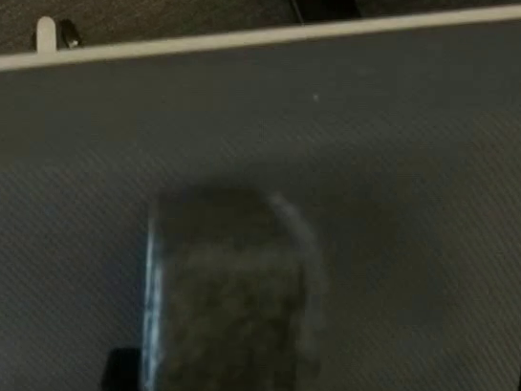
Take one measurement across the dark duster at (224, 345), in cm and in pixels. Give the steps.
Real size ≈ 3.5 cm
Edges: (142, 341), (321, 351)
Size in pixels = sqrt((321 - 142)^2 + (351 - 341)^2) = 179 px
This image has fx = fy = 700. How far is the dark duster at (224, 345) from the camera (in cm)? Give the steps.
Distance = focal length * real size / size in pixels = 700 * 3.5 / 179 = 13.7 cm
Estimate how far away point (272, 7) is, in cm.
87.4
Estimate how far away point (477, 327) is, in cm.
18.1
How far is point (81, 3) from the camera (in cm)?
85.8
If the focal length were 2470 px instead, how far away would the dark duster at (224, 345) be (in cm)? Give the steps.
Distance = focal length * real size / size in pixels = 2470 * 3.5 / 179 = 48.3 cm
